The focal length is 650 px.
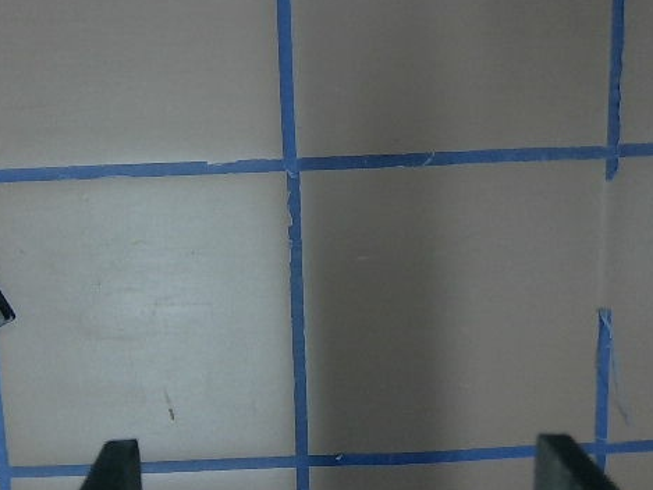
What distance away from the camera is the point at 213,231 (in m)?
0.49

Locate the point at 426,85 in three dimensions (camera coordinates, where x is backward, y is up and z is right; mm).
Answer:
(-478, 118, 74)

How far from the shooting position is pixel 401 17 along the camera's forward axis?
0.47m

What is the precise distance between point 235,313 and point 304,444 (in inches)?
4.76

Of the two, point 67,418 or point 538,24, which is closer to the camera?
point 538,24

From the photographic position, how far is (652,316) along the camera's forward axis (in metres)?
0.53

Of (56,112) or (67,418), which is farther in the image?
(67,418)

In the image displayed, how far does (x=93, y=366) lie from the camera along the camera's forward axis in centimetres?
50.0

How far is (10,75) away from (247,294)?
0.24m

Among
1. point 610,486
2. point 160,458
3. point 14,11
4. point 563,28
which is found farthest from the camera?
point 160,458

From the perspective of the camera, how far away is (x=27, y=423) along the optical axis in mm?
505

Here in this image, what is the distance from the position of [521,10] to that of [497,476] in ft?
1.20

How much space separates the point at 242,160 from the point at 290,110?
0.05 meters

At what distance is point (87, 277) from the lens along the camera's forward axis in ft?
1.60

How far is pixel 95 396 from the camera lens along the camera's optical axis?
0.51m

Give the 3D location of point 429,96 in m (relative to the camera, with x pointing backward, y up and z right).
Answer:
(-0.480, 0.110, 0.076)

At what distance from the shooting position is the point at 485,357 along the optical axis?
52.1cm

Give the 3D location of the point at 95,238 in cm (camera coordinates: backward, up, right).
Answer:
(-48.1, 0.5, -17.6)

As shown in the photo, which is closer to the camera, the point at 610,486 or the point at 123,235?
the point at 610,486

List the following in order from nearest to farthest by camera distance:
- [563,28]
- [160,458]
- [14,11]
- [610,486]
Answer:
[610,486], [14,11], [563,28], [160,458]

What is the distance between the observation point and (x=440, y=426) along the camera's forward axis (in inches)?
20.83

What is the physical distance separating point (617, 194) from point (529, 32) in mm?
139

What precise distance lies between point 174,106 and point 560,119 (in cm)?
28.7
